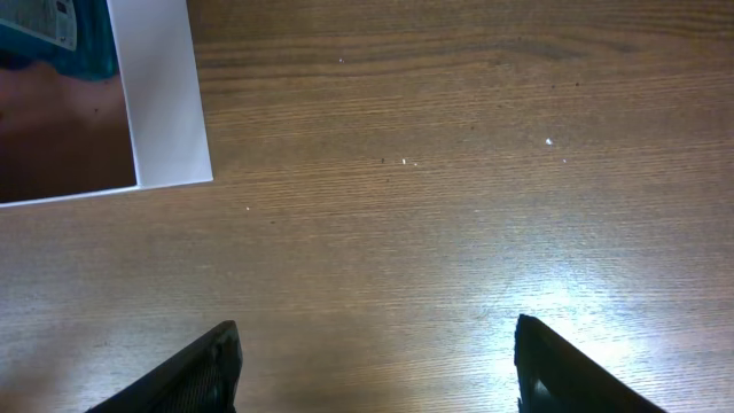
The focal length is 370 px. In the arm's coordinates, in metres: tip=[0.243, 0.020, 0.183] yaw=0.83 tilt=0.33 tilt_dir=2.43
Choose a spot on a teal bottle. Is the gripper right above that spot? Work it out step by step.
Teal bottle: at (54, 30)
Going straight down, the gripper lands at: (367, 226)
Gap right in the picture ≈ -0.189 m
Gap up in the picture ≈ 0.127 m
Picture right, in the arm's axes = (cos(yaw), sin(yaw)) = (cos(0.83), sin(0.83)) = (0.675, 0.738)
Picture up, in the arm's axes = (-sin(yaw), cos(yaw)) = (-0.738, 0.675)
Move = gap right × picture right + gap up × picture up = -0.189 × (0.675, 0.738) + 0.127 × (-0.738, 0.675) = (-0.221, -0.054) m
Target = tip + move = (0.243, 0.020) + (-0.221, -0.054) = (0.022, -0.034) m
Length of the move = √((-0.221)² + (-0.054)²) = 0.228 m
Lined up (within 0.02 m)? 0.228 ≥ 0.02, so no
